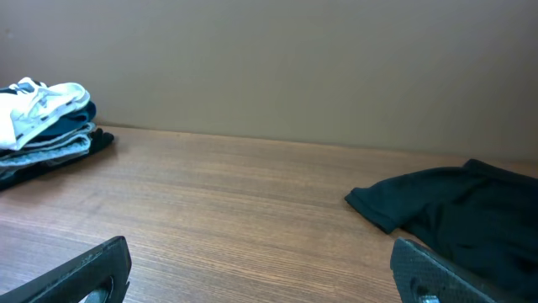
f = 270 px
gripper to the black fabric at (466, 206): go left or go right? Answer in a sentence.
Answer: The lateral correction needed for the black fabric at (466, 206) is to the right.
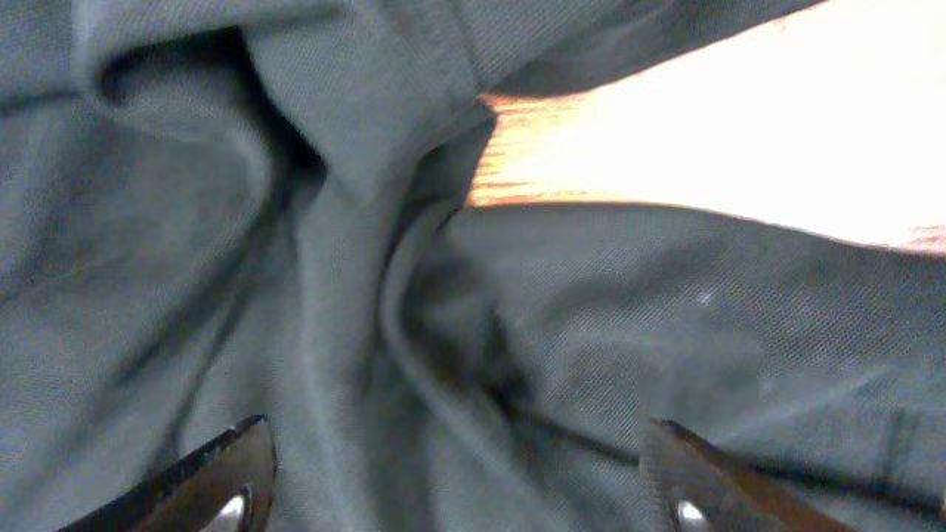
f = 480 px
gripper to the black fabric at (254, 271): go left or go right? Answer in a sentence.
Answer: The lateral correction needed for the black fabric is to the left.
